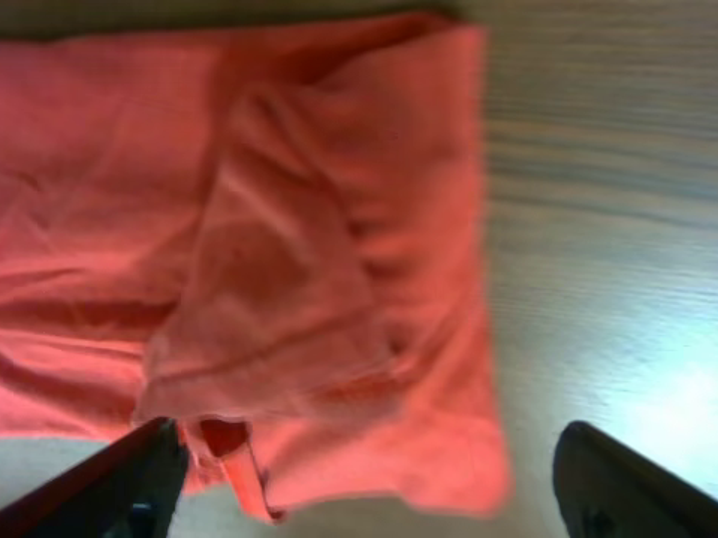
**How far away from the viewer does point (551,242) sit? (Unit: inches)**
6.8 in

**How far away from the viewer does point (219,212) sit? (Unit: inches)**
6.8 in

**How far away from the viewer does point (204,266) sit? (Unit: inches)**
6.9 in

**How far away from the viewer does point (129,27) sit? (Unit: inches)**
7.0 in

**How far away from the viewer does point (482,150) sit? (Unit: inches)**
6.6 in

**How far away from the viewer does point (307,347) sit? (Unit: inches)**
6.3 in

